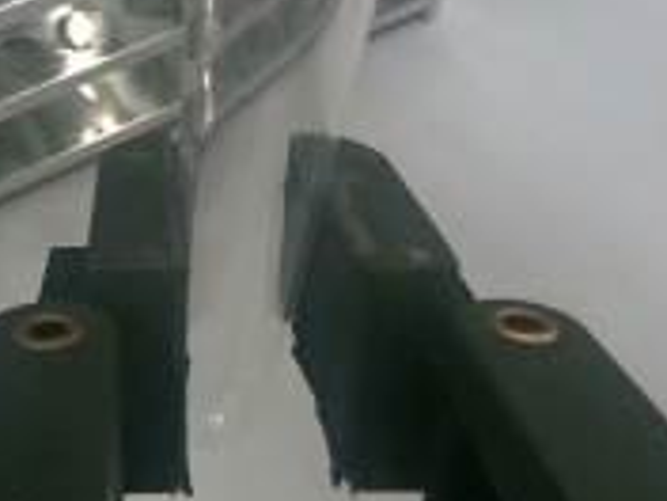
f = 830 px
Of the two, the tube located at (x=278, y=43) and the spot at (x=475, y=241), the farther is the spot at (x=475, y=241).
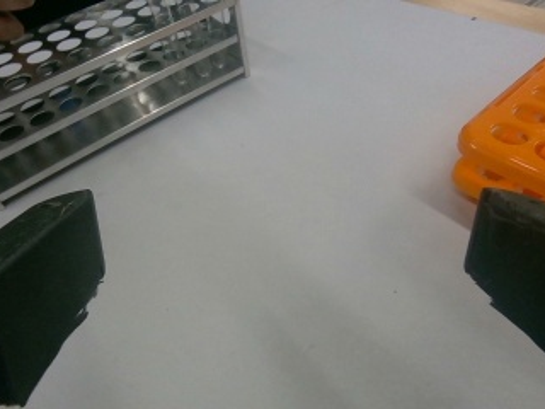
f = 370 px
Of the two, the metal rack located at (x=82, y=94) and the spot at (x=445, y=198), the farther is the metal rack located at (x=82, y=94).
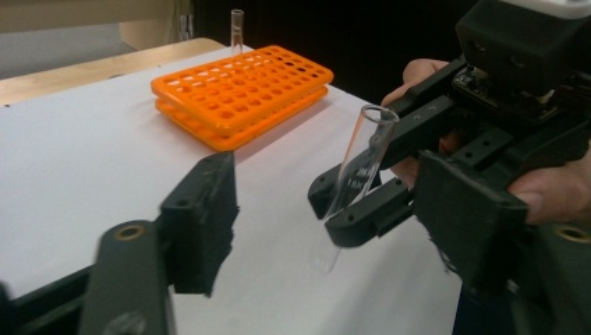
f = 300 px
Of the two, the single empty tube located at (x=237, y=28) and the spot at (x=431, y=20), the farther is the spot at (x=431, y=20).
